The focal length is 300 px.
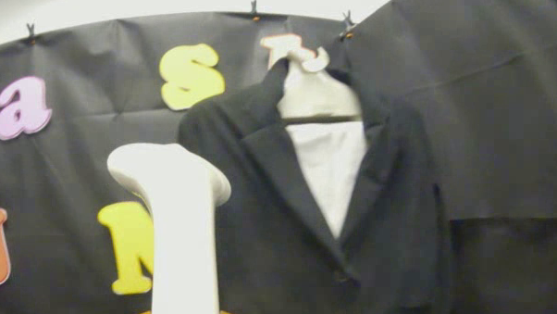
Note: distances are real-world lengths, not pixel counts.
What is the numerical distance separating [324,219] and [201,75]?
67.9 centimetres

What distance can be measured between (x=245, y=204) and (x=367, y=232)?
7.06 inches

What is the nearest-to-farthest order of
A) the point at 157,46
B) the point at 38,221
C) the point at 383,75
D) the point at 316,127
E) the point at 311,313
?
the point at 311,313 → the point at 316,127 → the point at 38,221 → the point at 157,46 → the point at 383,75

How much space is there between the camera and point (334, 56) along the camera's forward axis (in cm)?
107.7

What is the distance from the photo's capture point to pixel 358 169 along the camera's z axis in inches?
16.25

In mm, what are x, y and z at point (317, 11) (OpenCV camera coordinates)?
(211, -685, 1089)

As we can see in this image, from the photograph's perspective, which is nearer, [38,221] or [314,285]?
[314,285]

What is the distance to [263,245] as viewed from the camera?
353 mm

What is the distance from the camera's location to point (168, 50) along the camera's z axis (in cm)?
82.9

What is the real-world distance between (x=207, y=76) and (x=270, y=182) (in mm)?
620

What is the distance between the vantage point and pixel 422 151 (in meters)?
0.459

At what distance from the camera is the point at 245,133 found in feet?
1.260

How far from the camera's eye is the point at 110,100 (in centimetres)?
73.5

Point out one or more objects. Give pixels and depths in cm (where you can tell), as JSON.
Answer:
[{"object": "white garment steamer", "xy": [179, 256]}, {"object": "black jacket", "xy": [322, 245], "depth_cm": 35.8}, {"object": "white hanger", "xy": [310, 90]}]

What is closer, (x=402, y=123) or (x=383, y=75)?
(x=402, y=123)

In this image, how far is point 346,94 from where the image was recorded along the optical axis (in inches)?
18.52

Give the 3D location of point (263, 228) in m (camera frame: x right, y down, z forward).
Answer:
(-0.017, 0.099, 0.357)

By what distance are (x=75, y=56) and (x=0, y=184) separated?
0.507 meters
